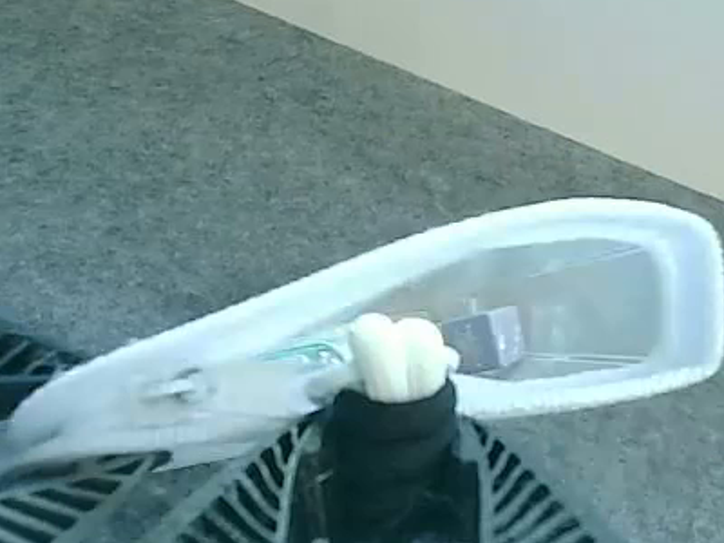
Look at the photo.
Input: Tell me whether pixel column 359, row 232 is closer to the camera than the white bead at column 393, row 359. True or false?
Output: false
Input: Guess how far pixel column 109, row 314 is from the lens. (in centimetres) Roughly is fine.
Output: About 34 centimetres.
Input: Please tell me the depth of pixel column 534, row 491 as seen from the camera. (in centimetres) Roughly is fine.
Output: About 11 centimetres.
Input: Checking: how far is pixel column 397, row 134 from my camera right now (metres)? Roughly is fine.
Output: Close to 0.46 metres.
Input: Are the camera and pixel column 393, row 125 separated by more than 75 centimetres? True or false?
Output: false
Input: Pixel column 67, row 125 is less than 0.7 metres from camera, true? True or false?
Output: true
